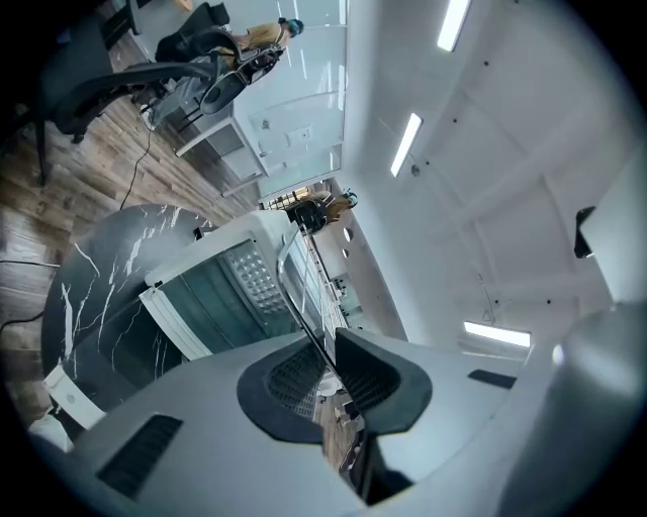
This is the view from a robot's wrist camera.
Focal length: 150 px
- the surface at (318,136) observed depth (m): 2.49
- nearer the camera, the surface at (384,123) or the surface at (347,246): surface at (384,123)
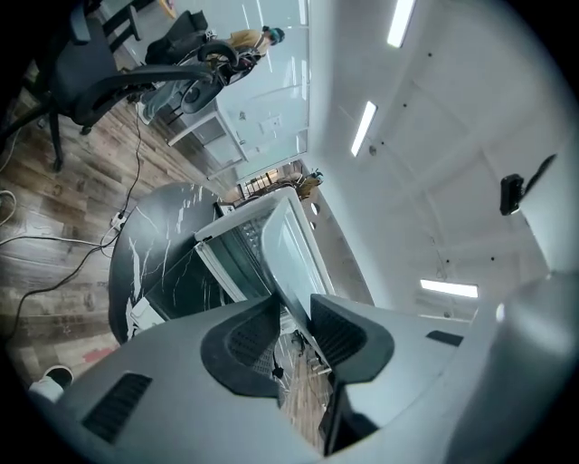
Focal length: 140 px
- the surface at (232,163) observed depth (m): 2.05
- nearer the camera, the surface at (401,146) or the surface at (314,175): surface at (314,175)
